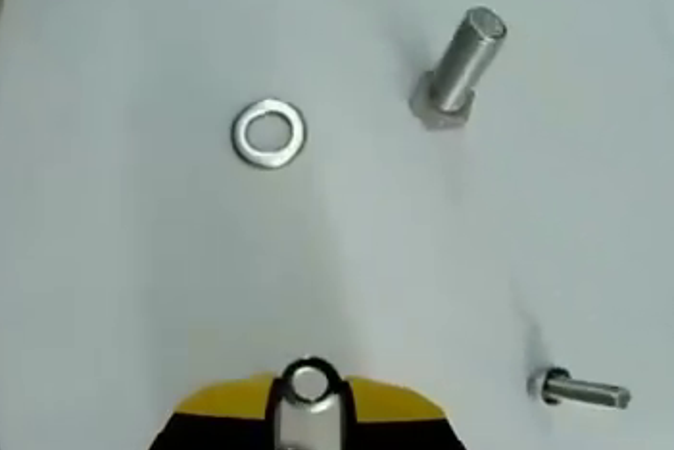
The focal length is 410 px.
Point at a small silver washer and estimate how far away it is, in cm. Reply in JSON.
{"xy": [262, 156], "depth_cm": 18.6}
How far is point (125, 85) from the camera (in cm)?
20.1
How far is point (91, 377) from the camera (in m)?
0.159
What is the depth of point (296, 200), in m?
0.181
